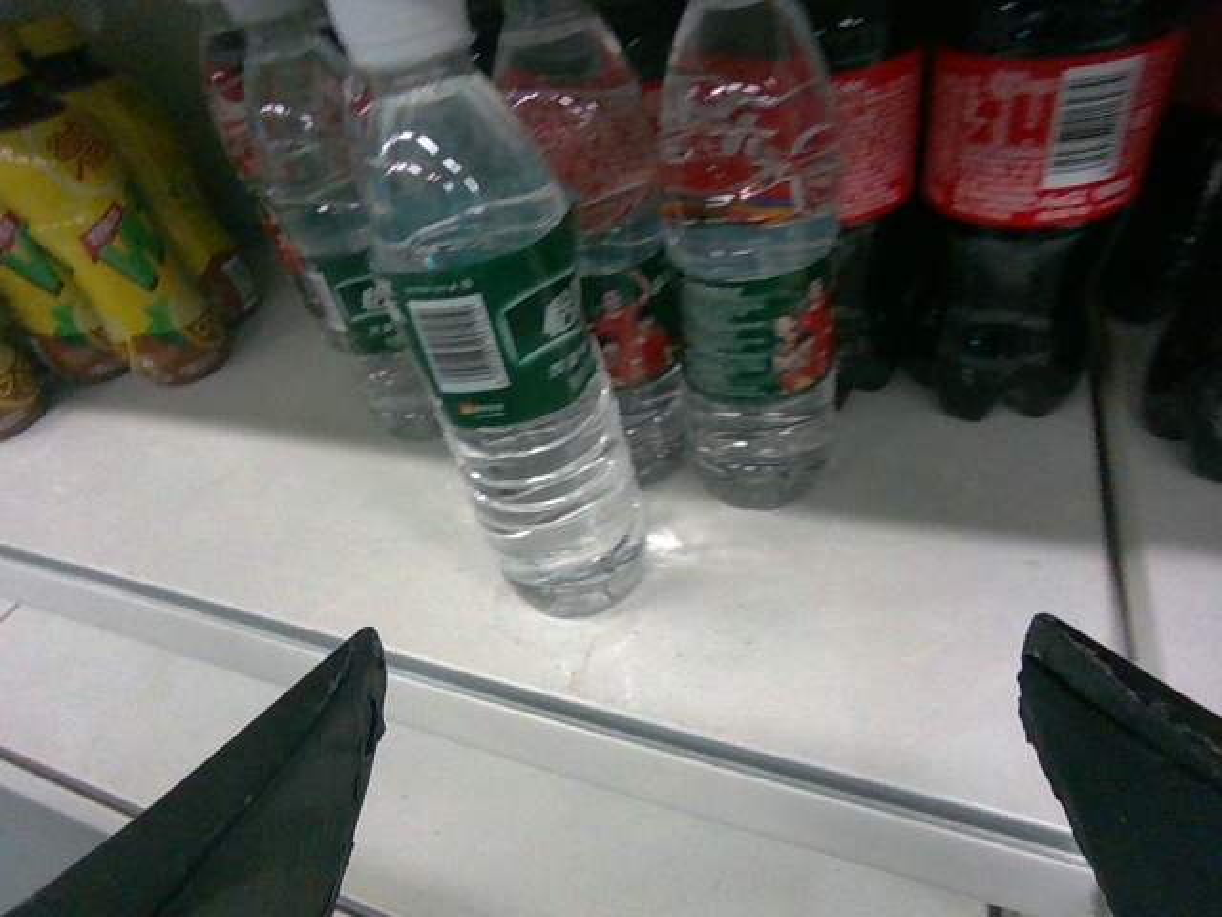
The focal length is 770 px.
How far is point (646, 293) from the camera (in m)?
0.295
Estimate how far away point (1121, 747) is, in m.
0.079
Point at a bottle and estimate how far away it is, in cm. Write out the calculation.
Pixel: (468, 205)
Edges: (405, 320), (576, 279)
Size in pixels = √((576 − 405)² + (320 − 279)²) = 176 px
Physical size ≈ 5.1 cm
Distance = focal length × physical size / size in pixels = 770 × 5.1 / 176 = 22.3 cm
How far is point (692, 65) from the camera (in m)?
0.239
